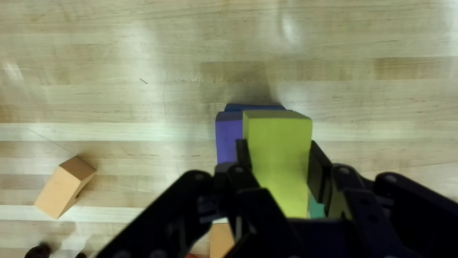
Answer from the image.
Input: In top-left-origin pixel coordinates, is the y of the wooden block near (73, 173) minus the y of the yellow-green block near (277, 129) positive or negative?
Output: positive
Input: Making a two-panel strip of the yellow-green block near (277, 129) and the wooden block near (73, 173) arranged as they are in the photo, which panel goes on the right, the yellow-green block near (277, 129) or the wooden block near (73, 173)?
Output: the yellow-green block
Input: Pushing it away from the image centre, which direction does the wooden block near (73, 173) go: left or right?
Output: left
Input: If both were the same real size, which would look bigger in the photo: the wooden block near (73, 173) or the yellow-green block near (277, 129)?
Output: the yellow-green block
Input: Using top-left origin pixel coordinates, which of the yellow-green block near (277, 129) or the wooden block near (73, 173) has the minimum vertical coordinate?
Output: the yellow-green block
